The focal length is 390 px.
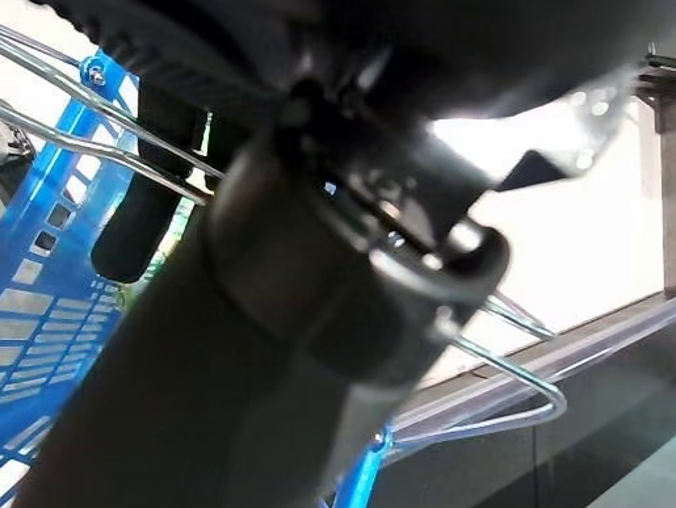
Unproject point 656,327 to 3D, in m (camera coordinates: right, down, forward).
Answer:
(0.699, 0.163, 0.900)

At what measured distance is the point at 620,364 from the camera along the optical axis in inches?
32.54

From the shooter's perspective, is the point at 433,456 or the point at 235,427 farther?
the point at 433,456

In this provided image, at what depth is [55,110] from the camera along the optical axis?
0.469 metres

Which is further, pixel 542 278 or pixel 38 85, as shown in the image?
pixel 542 278

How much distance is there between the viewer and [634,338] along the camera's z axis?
0.853 meters

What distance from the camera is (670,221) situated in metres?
1.188

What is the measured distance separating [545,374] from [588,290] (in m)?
0.399

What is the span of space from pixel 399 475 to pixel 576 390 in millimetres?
419

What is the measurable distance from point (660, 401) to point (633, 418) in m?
0.123

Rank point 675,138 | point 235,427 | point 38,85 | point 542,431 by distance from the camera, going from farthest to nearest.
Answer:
point 675,138 → point 542,431 → point 38,85 → point 235,427

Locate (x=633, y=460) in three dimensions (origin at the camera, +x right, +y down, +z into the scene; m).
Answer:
(0.648, 0.454, 0.881)

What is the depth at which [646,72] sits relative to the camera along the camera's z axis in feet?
3.055

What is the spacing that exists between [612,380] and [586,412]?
0.325 ft

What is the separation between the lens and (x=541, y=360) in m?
0.770

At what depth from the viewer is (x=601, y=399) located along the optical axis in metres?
0.801

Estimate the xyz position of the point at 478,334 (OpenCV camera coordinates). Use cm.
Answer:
(27.6, 15.9, 79.4)

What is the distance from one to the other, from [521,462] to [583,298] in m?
0.490

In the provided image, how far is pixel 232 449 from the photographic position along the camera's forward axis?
0.163 feet

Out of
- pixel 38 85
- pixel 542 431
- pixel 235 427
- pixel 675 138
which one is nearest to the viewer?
pixel 235 427

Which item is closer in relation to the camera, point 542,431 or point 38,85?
point 38,85

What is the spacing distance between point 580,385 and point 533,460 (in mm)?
172

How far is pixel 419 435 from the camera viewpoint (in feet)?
1.876
